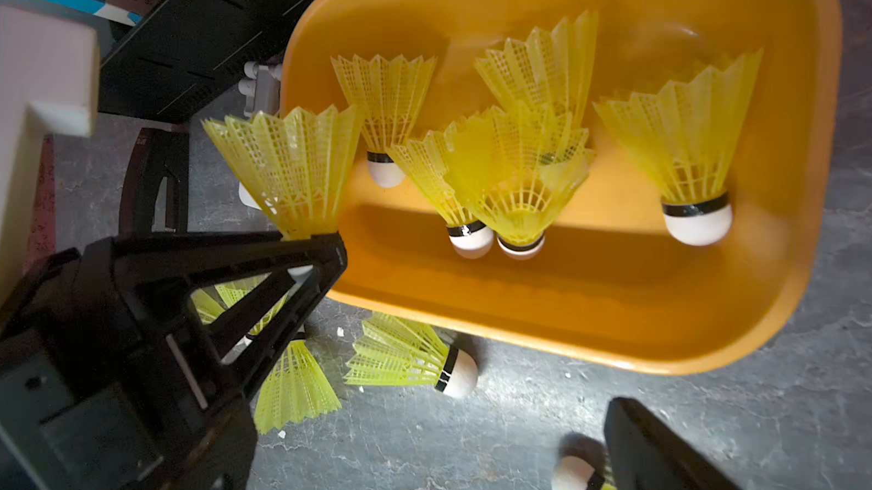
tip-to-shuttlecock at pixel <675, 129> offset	10.0 centimetres to the right / 4.9 centimetres up / 8.8 centimetres forward
